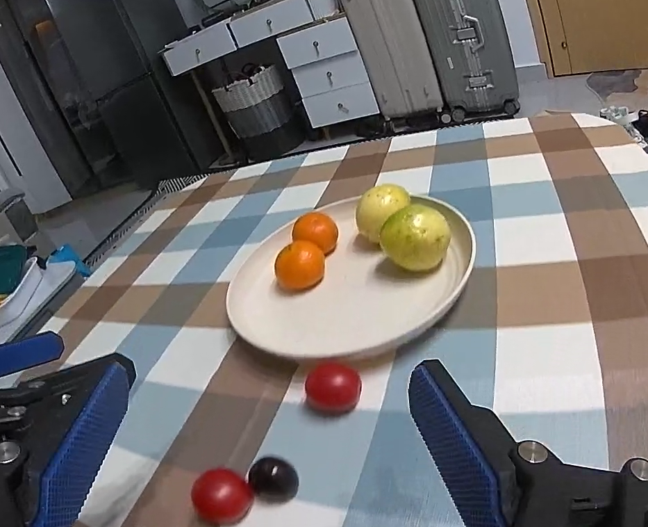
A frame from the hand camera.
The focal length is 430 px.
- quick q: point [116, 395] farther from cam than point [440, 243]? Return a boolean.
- False
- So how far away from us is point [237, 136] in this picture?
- About 2.45 m
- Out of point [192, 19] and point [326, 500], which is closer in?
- Point [326, 500]
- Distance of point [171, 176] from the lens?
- About 2.75 m
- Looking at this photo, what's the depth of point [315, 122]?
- About 2.23 m
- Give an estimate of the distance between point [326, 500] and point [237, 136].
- About 2.47 m
